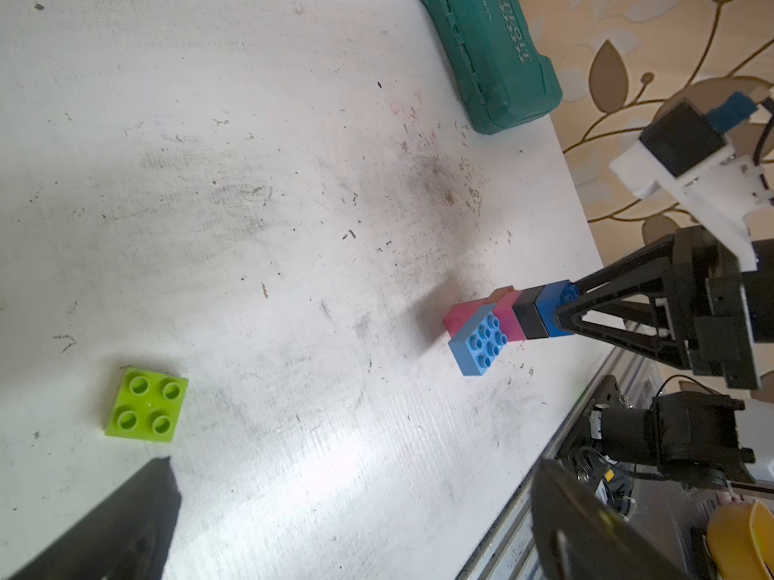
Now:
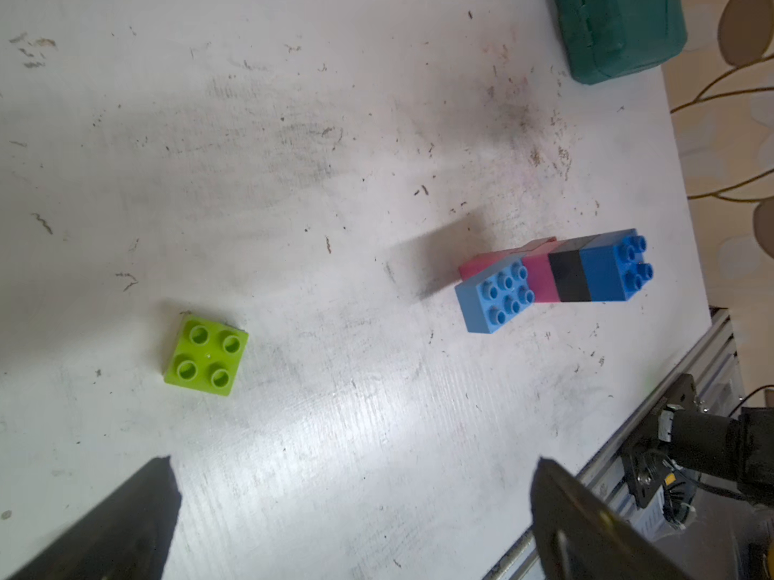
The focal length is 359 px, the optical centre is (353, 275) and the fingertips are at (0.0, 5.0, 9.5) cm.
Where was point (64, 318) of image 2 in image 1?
[0, 385]
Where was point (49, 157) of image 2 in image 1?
out of view
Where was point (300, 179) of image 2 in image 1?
[234, 233]
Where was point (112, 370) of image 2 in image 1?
[51, 431]
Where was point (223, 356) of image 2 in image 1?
[164, 403]
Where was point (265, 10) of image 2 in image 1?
[194, 92]
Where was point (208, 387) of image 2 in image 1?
[150, 435]
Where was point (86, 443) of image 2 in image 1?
[23, 509]
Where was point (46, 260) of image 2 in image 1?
out of view
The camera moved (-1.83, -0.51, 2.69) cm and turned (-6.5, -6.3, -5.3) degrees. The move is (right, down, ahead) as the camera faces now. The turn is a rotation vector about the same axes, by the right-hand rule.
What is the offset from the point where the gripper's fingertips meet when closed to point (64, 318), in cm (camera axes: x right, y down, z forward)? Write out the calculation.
Match in image 1: (0, 385)
Lens distortion: small, but non-square pixels can throw off triangulation
Depth by eye ≈ 16.7 cm
Right of the camera = (x - centre x) * depth / focal length = (64 - 353) * 16.7 / 359 = -13.4 cm
Down from the camera = (y - centre y) * depth / focal length = (318 - 275) * 16.7 / 359 = 2.0 cm
Offset = (right, down, depth) - fingertips = (-13.4, 2.0, 16.7) - (0.0, 5.0, 9.5) = (-13.4, -3.0, 7.2) cm
Would the fingertips close on that exact spot? no
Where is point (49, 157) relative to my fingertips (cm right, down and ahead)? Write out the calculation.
Match in image 1: out of view, so can't triangulate
Depth by eye ≈ 16.9 cm
Right of the camera ≈ -14.4 cm
Down from the camera ≈ -5.2 cm
Offset = (right, down, depth) - fingertips = (-14.4, -5.2, 16.9) - (0.0, 5.0, 9.5) = (-14.4, -10.2, 7.4) cm
Would the fingertips close on that exact spot? no
